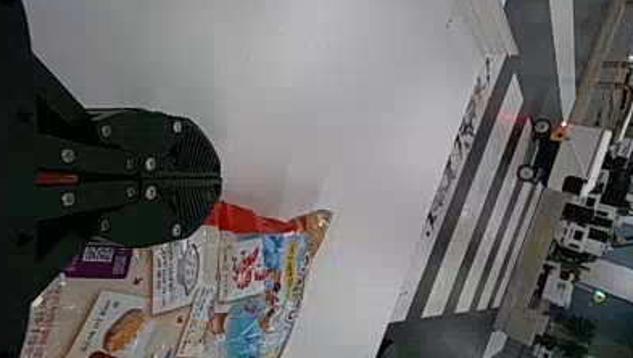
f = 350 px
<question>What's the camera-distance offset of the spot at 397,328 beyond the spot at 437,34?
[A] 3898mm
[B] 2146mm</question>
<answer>[B] 2146mm</answer>
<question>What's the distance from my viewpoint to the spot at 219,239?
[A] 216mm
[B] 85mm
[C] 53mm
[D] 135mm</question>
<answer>[A] 216mm</answer>
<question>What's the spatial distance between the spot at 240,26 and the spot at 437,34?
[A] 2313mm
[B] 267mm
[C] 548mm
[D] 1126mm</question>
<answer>[B] 267mm</answer>
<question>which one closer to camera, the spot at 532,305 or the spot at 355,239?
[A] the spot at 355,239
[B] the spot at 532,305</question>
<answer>[A] the spot at 355,239</answer>
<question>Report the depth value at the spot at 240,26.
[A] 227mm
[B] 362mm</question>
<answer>[A] 227mm</answer>
